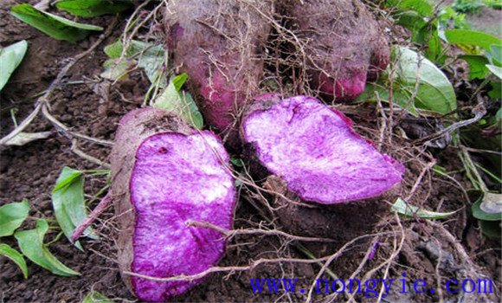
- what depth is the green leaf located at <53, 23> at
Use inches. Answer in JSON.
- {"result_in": 23.6}
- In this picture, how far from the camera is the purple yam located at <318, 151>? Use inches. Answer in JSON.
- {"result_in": 19.2}
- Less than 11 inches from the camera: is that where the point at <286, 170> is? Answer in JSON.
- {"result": false}
